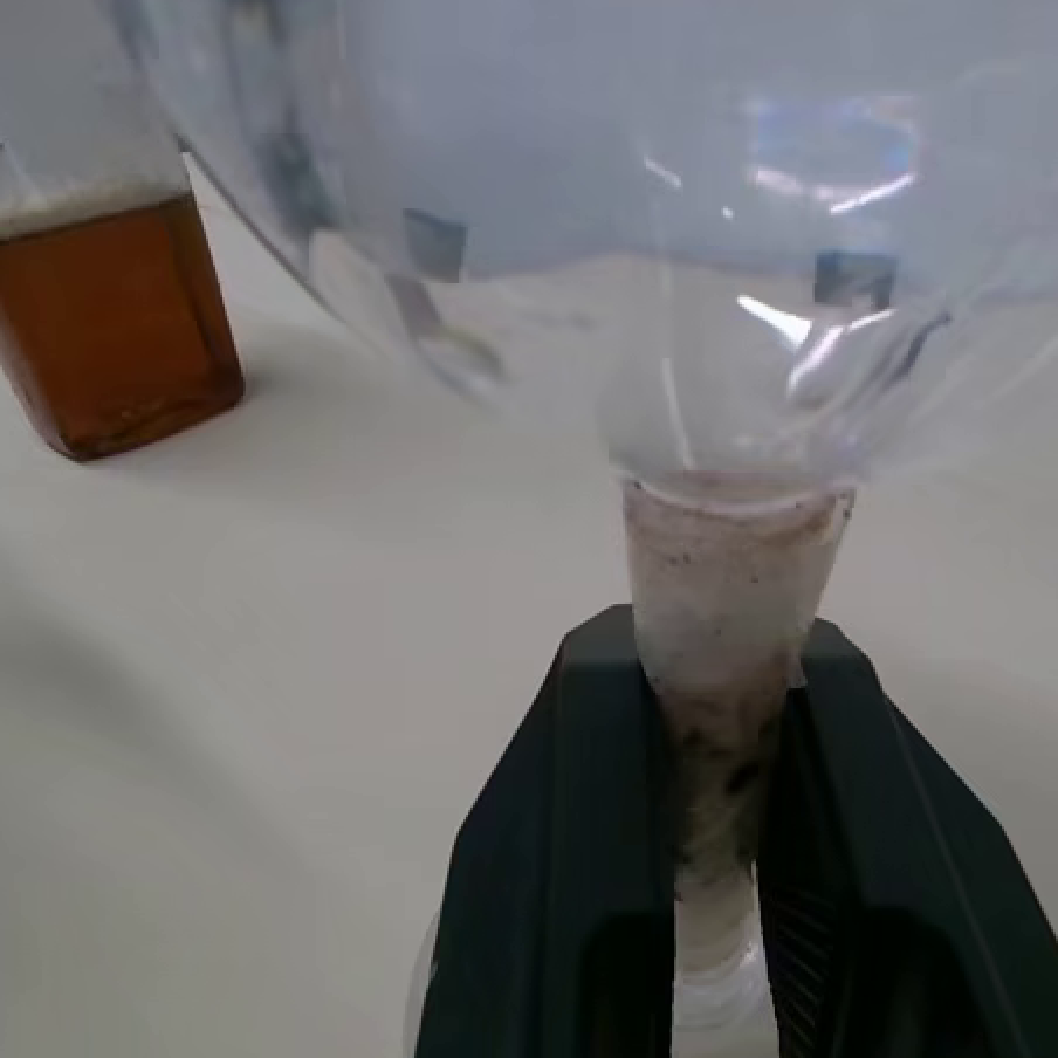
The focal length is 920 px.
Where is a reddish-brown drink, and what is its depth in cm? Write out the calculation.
Position in the image: (106, 324)
Opposite edges: (67, 225), (133, 447)
Span in the image = sqrt((133 - 67)^2 + (447 - 225)^2) = 232 px
Actual span: about 6.3 cm
Distance = focal length * actual span / span in the image = 920 * 6.3 / 232 = 25.0 cm
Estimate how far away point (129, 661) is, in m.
0.186
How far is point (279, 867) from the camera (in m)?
0.140
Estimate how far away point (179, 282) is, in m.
0.264
